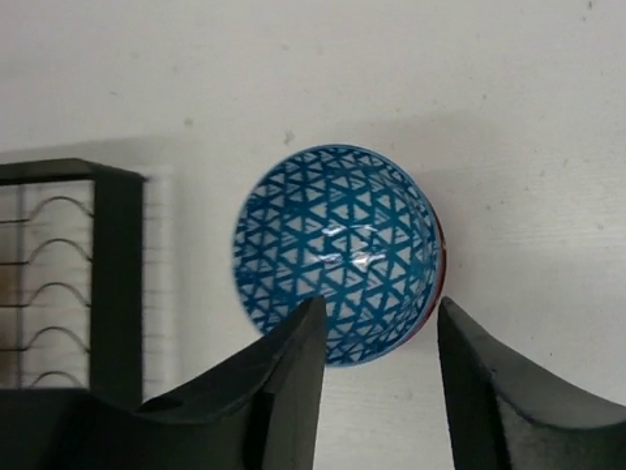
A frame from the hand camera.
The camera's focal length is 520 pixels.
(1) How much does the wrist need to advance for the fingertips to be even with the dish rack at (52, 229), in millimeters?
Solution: Something like 192 millimeters.
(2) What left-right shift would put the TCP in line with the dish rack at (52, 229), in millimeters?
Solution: Around 275 millimeters left.
